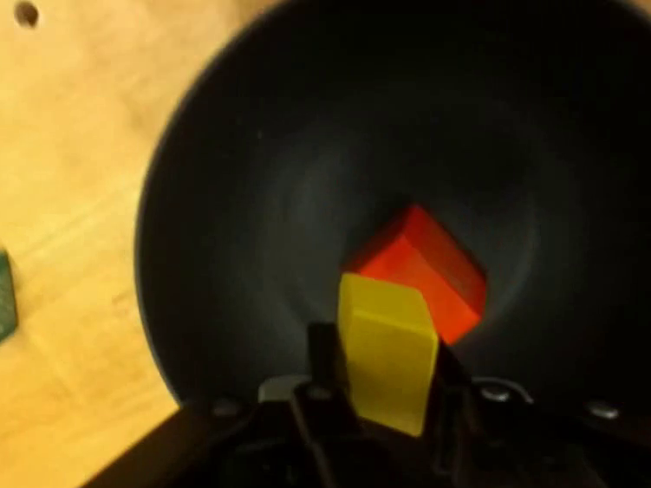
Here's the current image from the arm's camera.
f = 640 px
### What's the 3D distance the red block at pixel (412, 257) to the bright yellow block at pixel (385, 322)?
about 7.0 centimeters

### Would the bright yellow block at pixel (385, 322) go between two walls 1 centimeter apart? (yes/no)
no

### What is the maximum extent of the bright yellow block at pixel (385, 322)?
about 3.5 centimeters

